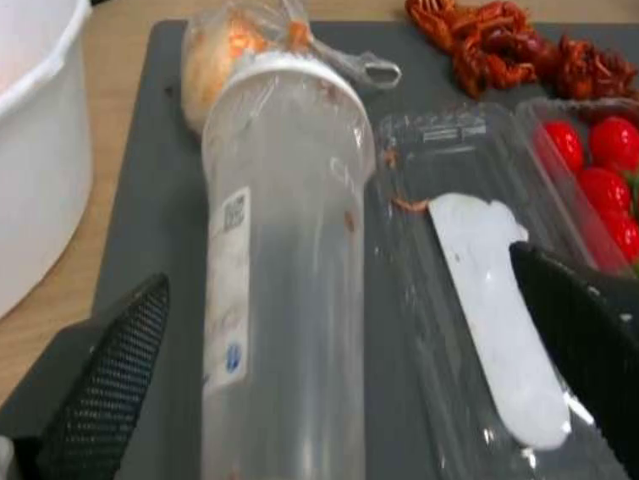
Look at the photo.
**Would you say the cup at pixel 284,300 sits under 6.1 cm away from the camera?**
no

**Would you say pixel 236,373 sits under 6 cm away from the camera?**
no

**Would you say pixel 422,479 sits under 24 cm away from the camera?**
yes

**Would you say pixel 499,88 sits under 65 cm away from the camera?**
yes

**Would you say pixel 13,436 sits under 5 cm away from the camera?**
no

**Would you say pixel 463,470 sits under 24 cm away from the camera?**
yes

